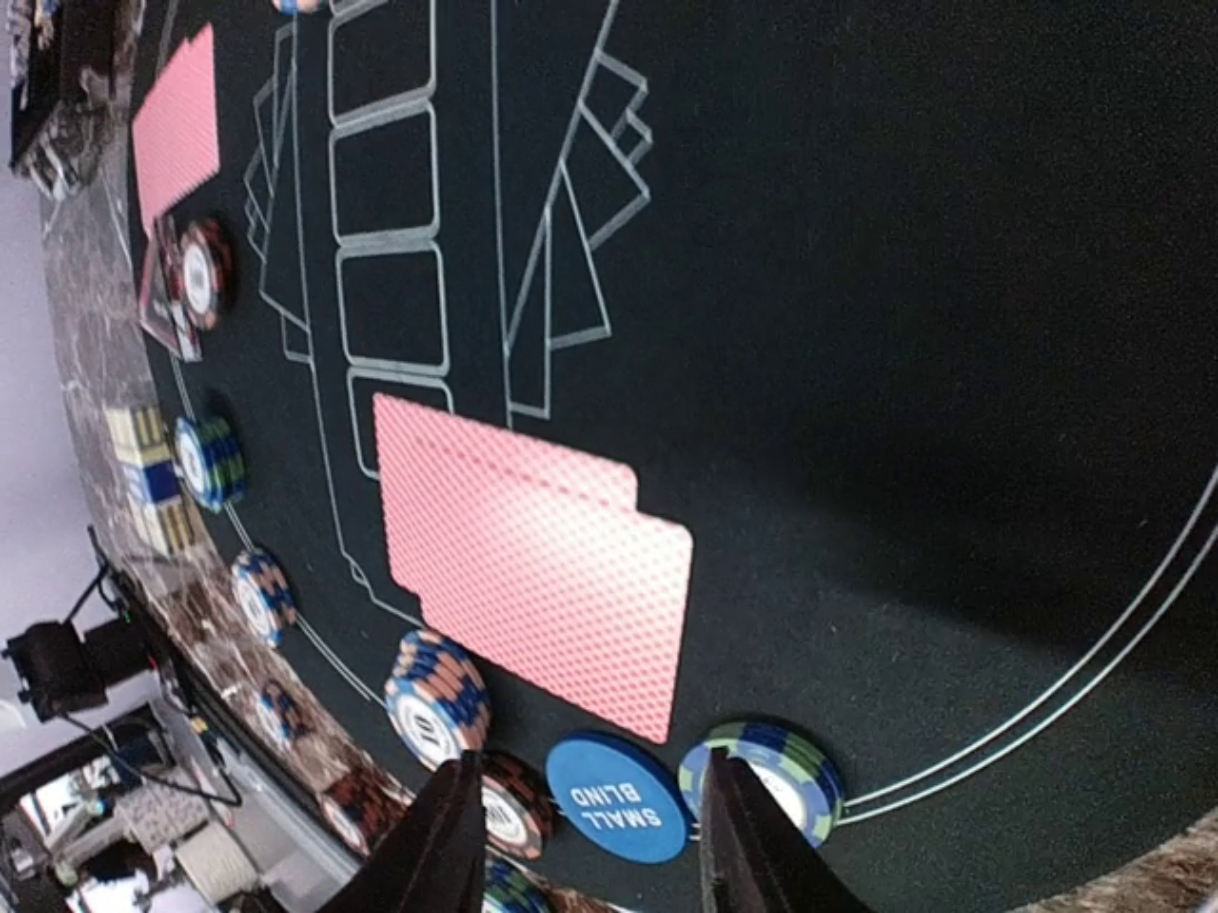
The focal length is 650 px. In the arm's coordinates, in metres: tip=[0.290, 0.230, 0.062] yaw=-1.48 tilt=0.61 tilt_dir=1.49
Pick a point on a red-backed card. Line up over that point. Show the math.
Red-backed card: at (556, 584)
Where the gripper would land: (732, 632)
Offset right in the image ~ -0.047 m
Offset up in the image ~ -0.003 m
Image right, in the arm's axes = (cos(yaw), sin(yaw)) = (cos(-1.48), sin(-1.48)) = (0.091, -0.996)
Image up, in the arm's axes = (-sin(yaw), cos(yaw)) = (0.996, 0.091)
Move = offset right * image right + offset up * image up = -0.047 * (0.091, -0.996) + (-0.003) * (0.996, 0.091) = (-0.007, 0.047) m
Goal = tip + move = (0.290, 0.230) + (-0.007, 0.047) = (0.283, 0.277) m
Distance to move = sqrt((-0.007)**2 + 0.047**2) = 0.048 m
Lined up to begin with (within 0.02 m)? 0.048 >= 0.02, so no
